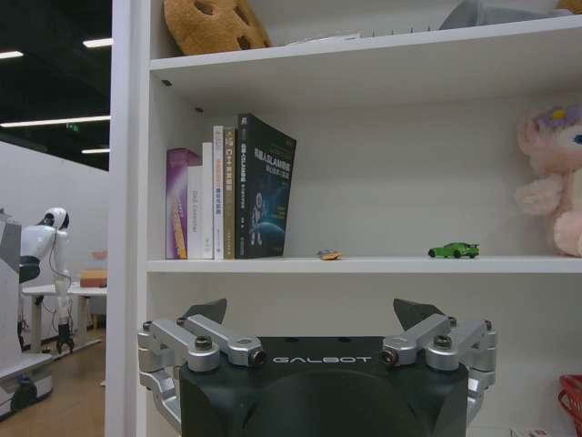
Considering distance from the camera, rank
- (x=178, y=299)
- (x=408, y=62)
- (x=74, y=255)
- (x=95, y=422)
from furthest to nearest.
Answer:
1. (x=74, y=255)
2. (x=95, y=422)
3. (x=178, y=299)
4. (x=408, y=62)

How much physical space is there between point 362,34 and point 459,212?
447mm

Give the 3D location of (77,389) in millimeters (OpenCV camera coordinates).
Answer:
(-1619, 1253, 2688)

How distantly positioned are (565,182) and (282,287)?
1.854 feet

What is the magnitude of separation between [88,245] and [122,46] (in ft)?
14.060

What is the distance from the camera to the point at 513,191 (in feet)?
2.351

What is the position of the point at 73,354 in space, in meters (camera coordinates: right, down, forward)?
(-2.114, 1.268, 3.436)

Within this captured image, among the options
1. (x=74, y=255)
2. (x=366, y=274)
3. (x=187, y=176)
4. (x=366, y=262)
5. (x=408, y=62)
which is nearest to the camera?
(x=366, y=262)

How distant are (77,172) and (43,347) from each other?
2.110 metres

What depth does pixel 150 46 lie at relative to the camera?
24.27 inches

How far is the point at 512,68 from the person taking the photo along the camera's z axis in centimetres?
60.9

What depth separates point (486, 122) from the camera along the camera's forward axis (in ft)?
2.402

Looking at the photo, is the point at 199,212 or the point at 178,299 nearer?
the point at 199,212

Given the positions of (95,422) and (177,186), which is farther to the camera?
(95,422)

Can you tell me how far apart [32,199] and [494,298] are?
14.977ft

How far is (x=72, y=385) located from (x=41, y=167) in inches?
100.86

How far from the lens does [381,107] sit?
2.525 feet

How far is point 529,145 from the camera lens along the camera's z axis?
653 millimetres

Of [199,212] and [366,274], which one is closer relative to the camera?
[199,212]

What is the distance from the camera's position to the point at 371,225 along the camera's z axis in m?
0.765

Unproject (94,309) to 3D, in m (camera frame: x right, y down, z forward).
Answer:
(-2.392, 1.036, 4.304)

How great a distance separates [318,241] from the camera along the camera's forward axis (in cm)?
78.4

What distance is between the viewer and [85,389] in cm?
268.7
